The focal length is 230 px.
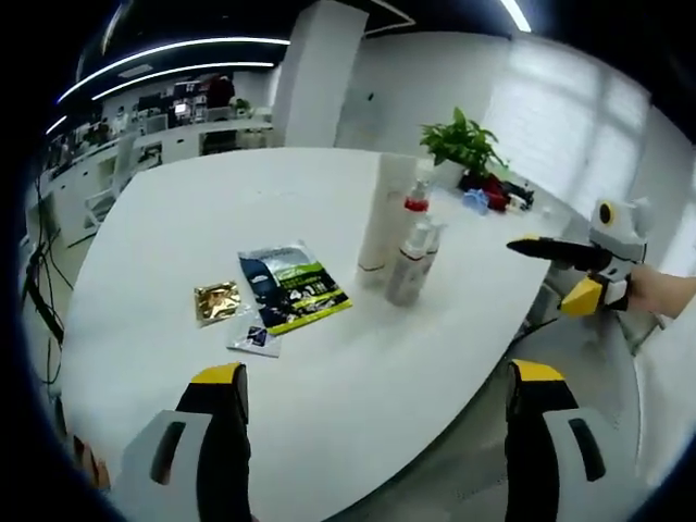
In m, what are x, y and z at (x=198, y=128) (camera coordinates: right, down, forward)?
(-1.814, -1.464, 1.571)

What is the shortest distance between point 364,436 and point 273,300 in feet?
0.628

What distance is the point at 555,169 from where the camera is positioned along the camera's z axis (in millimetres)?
1450

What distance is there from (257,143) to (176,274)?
3.593m

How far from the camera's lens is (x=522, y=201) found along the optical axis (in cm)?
100.1

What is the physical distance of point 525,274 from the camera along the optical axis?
0.492 meters

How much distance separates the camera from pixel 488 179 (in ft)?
3.019

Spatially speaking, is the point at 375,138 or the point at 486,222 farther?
the point at 375,138

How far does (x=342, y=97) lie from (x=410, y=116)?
917mm

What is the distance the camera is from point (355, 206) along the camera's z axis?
554mm

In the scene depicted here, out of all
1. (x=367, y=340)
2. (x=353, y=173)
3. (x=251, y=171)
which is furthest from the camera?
(x=353, y=173)

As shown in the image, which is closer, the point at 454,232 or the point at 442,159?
the point at 454,232

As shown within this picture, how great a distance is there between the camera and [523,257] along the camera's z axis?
575 millimetres

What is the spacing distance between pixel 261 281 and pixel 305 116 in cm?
275.0

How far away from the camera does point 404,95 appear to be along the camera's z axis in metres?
2.280

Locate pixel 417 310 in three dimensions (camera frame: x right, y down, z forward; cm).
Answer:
(6.6, 6.1, 32.1)

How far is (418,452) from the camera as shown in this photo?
16.5 cm

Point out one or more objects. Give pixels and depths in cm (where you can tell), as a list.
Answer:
- leafy green potted plant [462,141]: 86.4 cm
- small white packet [255,338]: 22.4 cm
- round white table [163,228]
- small gold foil packet [215,300]: 24.5 cm
